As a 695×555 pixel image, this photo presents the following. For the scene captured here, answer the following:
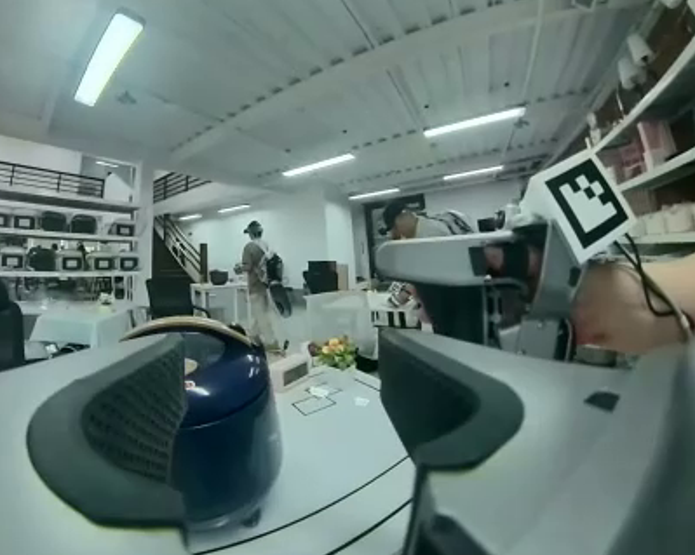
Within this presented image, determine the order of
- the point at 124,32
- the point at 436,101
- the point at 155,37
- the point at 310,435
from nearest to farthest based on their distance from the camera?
the point at 310,435 < the point at 124,32 < the point at 155,37 < the point at 436,101

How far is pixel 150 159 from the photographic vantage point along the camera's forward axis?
9.259 ft

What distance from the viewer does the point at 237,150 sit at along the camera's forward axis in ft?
11.245

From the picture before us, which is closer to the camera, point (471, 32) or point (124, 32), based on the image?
point (124, 32)

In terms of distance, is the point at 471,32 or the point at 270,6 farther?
the point at 471,32

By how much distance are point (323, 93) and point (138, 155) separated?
279.5cm

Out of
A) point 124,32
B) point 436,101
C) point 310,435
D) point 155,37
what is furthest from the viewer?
point 436,101

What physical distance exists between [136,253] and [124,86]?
6.777ft

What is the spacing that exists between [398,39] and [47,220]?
3850 mm

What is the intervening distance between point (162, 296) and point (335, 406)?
8.089ft

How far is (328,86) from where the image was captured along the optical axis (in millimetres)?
2026

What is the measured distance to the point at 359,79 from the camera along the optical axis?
1.959 metres

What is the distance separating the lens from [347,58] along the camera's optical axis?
71.61 inches

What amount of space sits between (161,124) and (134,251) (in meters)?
1.710

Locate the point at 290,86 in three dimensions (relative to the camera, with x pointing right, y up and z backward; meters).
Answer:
(-0.507, 1.883, -2.099)

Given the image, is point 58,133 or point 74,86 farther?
point 58,133

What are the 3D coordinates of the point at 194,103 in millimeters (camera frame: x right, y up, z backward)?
(-1592, 1814, -2050)

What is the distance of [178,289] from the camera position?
2.527 m

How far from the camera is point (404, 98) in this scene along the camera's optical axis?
8.567ft

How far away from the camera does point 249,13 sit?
112.4cm

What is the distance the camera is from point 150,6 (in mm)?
786

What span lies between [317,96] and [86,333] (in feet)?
9.823

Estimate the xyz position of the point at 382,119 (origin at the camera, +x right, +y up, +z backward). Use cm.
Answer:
(53.8, 203.7, -307.4)
